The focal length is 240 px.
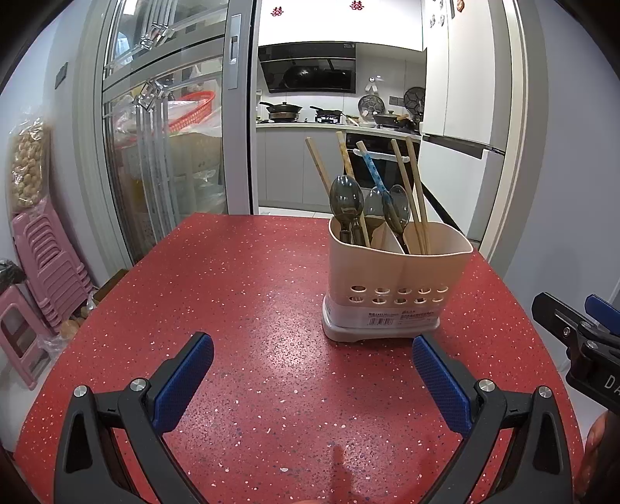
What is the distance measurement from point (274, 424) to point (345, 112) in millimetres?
2458

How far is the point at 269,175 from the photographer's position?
199.8 centimetres

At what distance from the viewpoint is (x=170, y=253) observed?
436mm

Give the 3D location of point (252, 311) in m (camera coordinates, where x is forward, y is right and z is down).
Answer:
(0.317, -0.082, 0.063)

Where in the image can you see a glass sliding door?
(162, 147)

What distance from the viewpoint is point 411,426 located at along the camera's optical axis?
0.599 ft

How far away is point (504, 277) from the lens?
18.55 inches

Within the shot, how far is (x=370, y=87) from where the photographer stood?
5.835ft

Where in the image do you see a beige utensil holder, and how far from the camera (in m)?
[395,270], 0.215 m

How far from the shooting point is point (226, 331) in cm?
28.4

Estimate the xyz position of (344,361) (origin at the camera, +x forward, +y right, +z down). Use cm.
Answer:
(25.5, 3.6, 10.9)

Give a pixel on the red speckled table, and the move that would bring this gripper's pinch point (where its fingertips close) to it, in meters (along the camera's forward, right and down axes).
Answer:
[240, 303], offset (0.199, -0.103, 0.020)

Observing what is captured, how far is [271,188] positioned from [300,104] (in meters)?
0.953

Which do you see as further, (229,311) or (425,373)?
(229,311)

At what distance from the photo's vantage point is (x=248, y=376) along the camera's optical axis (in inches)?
9.14

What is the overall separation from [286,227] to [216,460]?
1.572ft

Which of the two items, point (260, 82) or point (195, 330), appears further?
point (260, 82)

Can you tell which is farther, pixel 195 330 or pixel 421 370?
pixel 195 330

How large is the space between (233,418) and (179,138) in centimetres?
75.7

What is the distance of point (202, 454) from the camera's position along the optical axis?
0.491 feet
